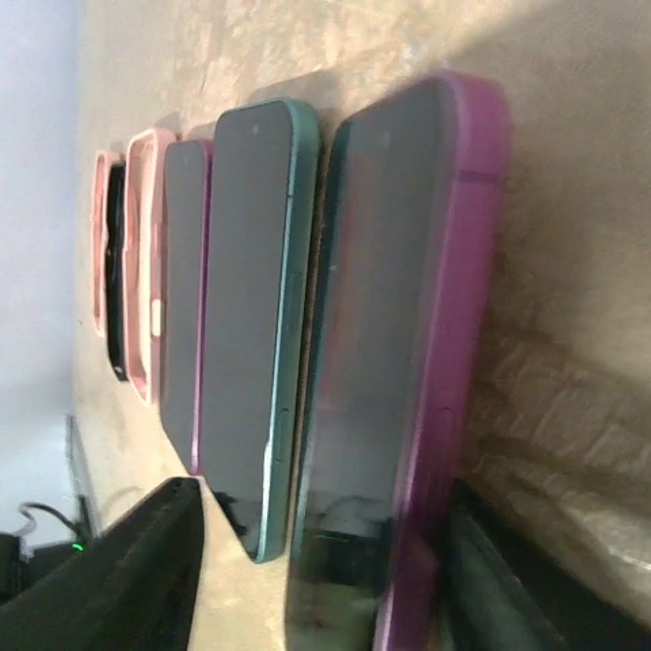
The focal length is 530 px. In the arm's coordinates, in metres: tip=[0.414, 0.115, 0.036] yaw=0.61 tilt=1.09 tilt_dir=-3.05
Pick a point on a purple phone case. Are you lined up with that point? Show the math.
Purple phone case: at (427, 468)
Spot straight below the gripper: (370, 496)
Gap right in the picture: about 0.016 m
Gap up in the picture: about 0.009 m
Picture right, in the arm's axes = (cos(yaw), sin(yaw)) = (cos(0.61), sin(0.61)) = (0.820, 0.573)
Picture up, in the arm's axes = (-sin(yaw), cos(yaw)) = (-0.573, 0.820)
Move = gap right * picture right + gap up * picture up = 0.016 * (0.820, 0.573) + 0.009 * (-0.573, 0.820) = (0.008, 0.017) m
New position = tip + move = (0.414, 0.115) + (0.008, 0.017) = (0.422, 0.132) m
Length of the move = sqrt(0.008^2 + 0.017^2) = 0.019 m
Lined up (within 0.02 m)? 0.019 < 0.02, so yes
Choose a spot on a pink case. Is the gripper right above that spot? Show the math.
Pink case: at (139, 251)
Spot straight below the gripper: (370, 496)
Gap right in the picture: about -0.268 m
Gap up in the picture: about 0.080 m
Picture right, in the arm's axes = (cos(yaw), sin(yaw)) = (cos(0.61), sin(0.61)) = (0.820, 0.573)
Picture up, in the arm's axes = (-sin(yaw), cos(yaw)) = (-0.573, 0.820)
Move = gap right * picture right + gap up * picture up = -0.268 * (0.820, 0.573) + 0.080 * (-0.573, 0.820) = (-0.266, -0.088) m
New position = tip + move = (0.414, 0.115) + (-0.266, -0.088) = (0.148, 0.027) m
Length of the move = sqrt((-0.266)^2 + (-0.088)^2) = 0.280 m
Lined up (within 0.02 m)? 0.280 >= 0.02, so no
